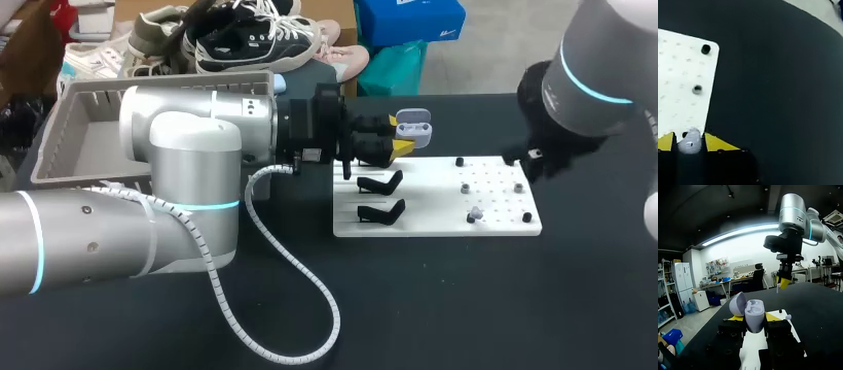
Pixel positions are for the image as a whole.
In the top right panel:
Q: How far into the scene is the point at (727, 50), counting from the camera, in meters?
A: About 0.257 m.
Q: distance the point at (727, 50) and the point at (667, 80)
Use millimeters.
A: About 105 mm.
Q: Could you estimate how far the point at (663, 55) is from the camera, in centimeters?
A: About 20.2 cm.
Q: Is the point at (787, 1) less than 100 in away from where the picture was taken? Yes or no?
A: Yes.
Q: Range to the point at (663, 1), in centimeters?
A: About 23.0 cm.
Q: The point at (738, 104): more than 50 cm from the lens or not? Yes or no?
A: No.
